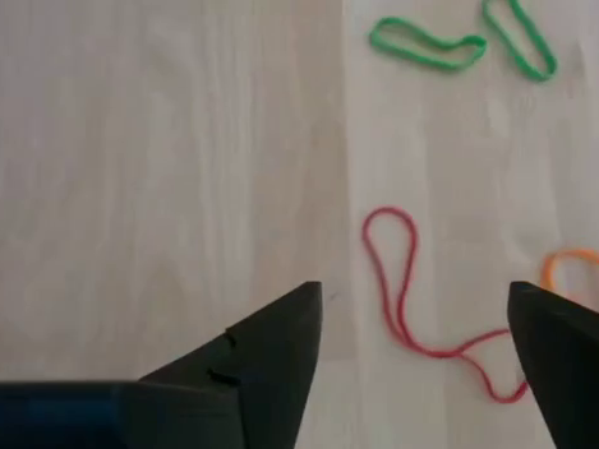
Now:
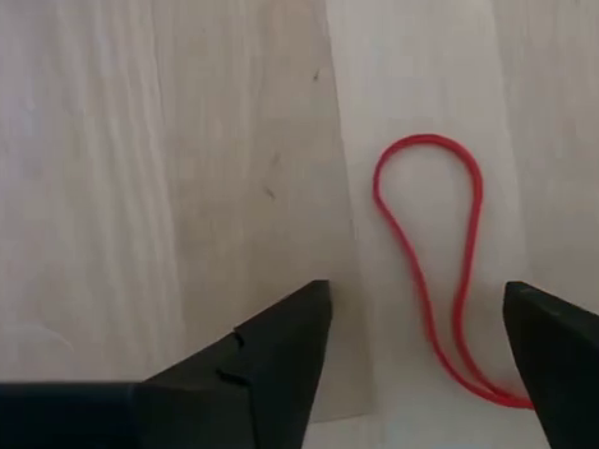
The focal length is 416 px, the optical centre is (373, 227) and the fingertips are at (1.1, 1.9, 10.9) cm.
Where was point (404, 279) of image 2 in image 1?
[376, 284]
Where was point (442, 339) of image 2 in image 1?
[392, 318]
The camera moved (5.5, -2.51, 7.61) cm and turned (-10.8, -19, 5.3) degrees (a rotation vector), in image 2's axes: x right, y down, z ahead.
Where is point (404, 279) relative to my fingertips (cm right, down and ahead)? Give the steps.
Match in image 1: (376, 284)
Lens distortion: small
Corrected for the turn = (376, 284) rotated by (10.8, 19, -5.3) degrees = (521, 198)
Disparity in x = 521 - 404 = 117 px
Pixels from centre = 521 - 373 = 148 px
Depth = (focal length * move right - pixels from centre * move ahead) / disparity = (416 * 5.5 - 148 * 7.61) / 117 = (2288 - 1126.28) / 117 = 1161.72 / 117 = 9.9 cm
Right of the camera = (x - centre x) * depth / focal length = (404 - 373) * 9.9 / 416 = 0.7 cm
Down from the camera = (y - centre y) * depth / focal length = (279 - 227) * 9.9 / 416 = 1.2 cm
From the fingertips = (right, down, depth) - fingertips = (0.7, 1.2, 9.9) - (1.1, 1.9, 10.9) = (-0.4, -0.7, -1.0) cm
Would the fingertips close on that exact spot? yes
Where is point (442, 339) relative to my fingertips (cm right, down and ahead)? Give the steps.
Match in image 1: (392, 318)
Lens distortion: small
Corrected for the turn = (392, 318) rotated by (10.8, 19, -5.3) degrees = (541, 232)
Disparity in y = 232 - 339 = -107 px
Pixels from centre = 232 - 227 = 5 px
Depth = (focal length * move down - pixels from centre * move ahead) / disparity = (416 * (-2.51) - 5 * 7.61) / (-107) = (-1044.16 - 38.05) / (-107) = -1082.21 / (-107) = 10.1 cm
Right of the camera = (x - centre x) * depth / focal length = (442 - 373) * 10.1 / 416 = 1.7 cm
Down from the camera = (y - centre y) * depth / focal length = (339 - 227) * 10.1 / 416 = 2.7 cm
From the fingertips = (right, down, depth) - fingertips = (1.7, 2.7, 10.1) - (1.1, 1.9, 10.9) = (0.6, 0.8, -0.8) cm
Would the fingertips close on that exact spot? yes
